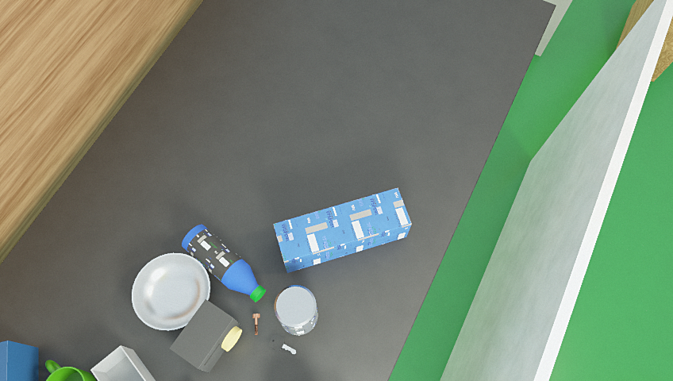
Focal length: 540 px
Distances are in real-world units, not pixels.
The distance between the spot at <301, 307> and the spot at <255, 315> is 0.13 m.
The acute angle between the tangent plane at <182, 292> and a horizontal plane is 0 deg.
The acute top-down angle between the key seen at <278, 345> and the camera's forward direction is 63 deg.
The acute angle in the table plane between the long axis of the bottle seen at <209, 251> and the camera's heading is 50 deg.
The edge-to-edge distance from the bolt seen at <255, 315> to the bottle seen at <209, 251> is 0.02 m.
